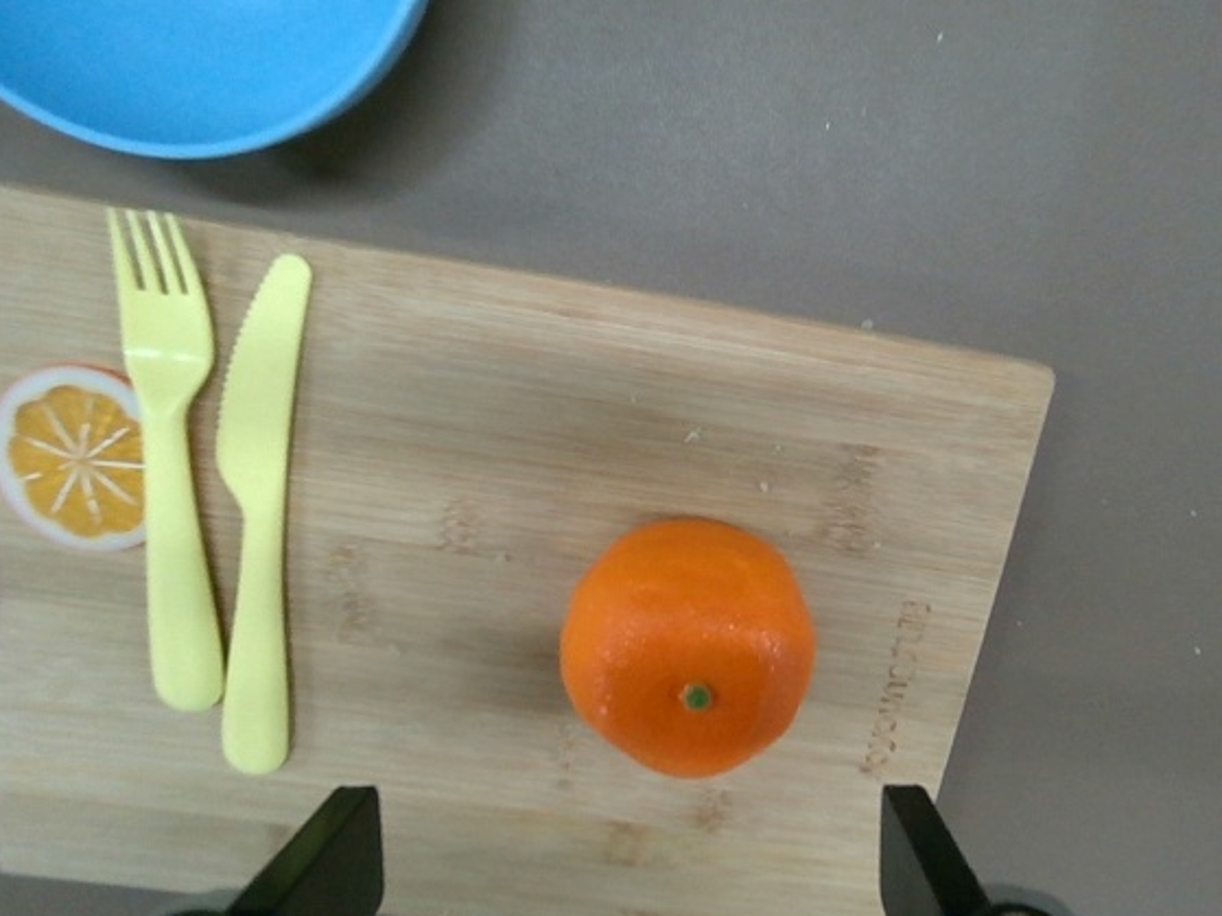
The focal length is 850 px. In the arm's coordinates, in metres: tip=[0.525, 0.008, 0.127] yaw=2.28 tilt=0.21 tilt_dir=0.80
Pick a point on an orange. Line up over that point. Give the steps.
Orange: at (687, 648)
Spot straight below the gripper: (642, 646)
Gap right in the picture ≈ 0.012 m
Gap up in the picture ≈ 0.000 m
Picture right, in the arm's axes = (cos(yaw), sin(yaw)) = (cos(2.28), sin(2.28)) = (-0.651, 0.759)
Picture up, in the arm's axes = (-sin(yaw), cos(yaw)) = (-0.759, -0.651)
Move = gap right × picture right + gap up × picture up = 0.012 × (-0.651, 0.759) + 0.000 × (-0.759, -0.651) = (-0.008, 0.009) m
New position = tip + move = (0.525, 0.008) + (-0.008, 0.009) = (0.517, 0.017) m
Length of the move = √((-0.008)² + 0.009²) = 0.012 m
Lined up before moving (within 0.02 m)? 0.012 < 0.02, so yes
